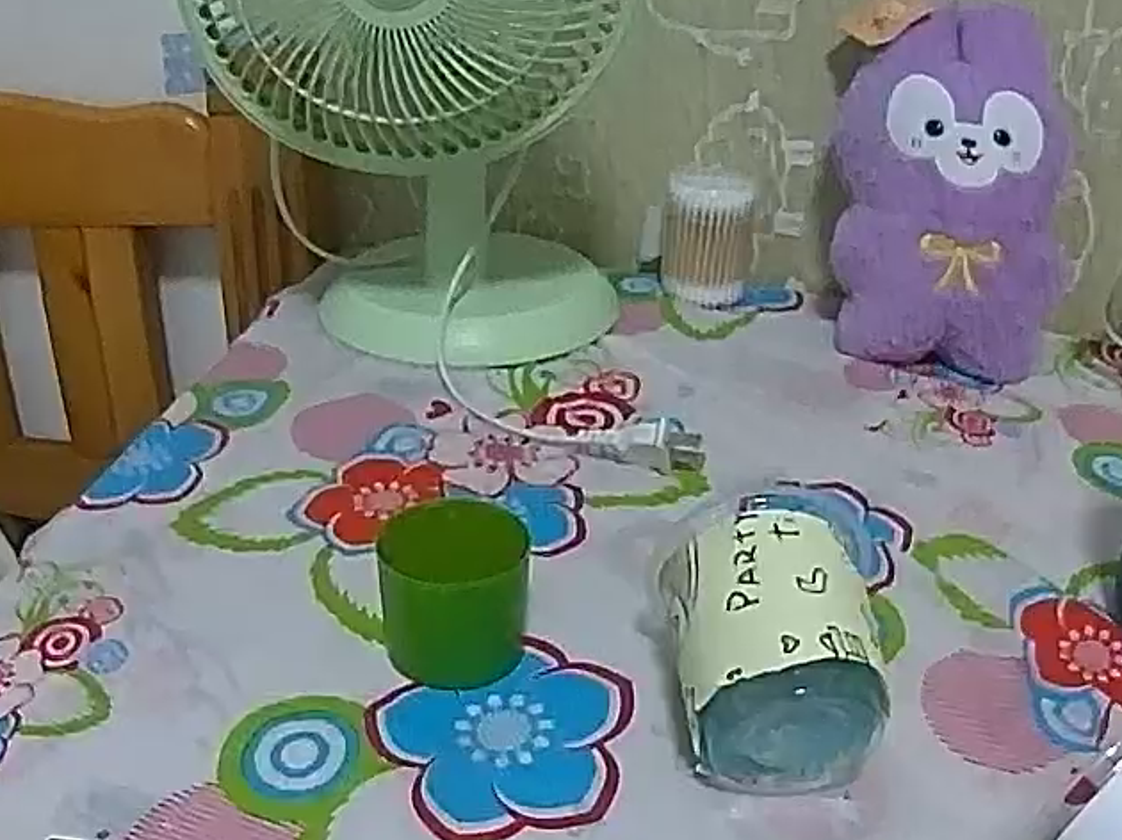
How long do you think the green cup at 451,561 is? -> around 6.8 centimeters
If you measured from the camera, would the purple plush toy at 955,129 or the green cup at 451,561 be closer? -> the green cup
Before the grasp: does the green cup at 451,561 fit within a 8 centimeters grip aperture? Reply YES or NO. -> YES
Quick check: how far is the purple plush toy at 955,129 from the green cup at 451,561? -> around 39.0 centimeters
